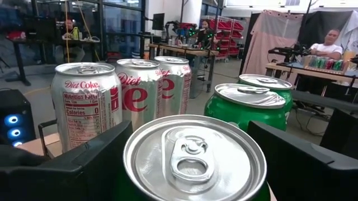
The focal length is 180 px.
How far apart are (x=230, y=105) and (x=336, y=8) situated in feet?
14.636

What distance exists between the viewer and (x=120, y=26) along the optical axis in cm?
451.0

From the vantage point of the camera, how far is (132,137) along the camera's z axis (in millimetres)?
87

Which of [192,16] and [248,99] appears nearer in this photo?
[248,99]

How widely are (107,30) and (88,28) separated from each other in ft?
1.884

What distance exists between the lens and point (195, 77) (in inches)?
125.67

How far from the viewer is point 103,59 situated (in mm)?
4494

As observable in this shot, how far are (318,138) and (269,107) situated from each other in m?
2.685

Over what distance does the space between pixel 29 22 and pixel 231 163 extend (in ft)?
12.366

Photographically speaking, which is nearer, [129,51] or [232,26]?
[129,51]

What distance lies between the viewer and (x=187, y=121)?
0.104 meters

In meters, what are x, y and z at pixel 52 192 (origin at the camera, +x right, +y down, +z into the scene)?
(-0.032, 0.025, 0.046)

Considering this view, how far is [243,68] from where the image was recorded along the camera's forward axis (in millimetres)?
4349

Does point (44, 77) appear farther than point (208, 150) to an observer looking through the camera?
Yes

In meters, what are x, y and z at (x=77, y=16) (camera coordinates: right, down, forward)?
(-2.066, -1.680, 3.686)

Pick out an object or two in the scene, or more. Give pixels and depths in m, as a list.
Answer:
- green can (195,162): 0.078 m

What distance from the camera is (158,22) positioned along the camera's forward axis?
353.4 centimetres

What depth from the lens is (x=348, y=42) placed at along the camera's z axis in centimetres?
324.3
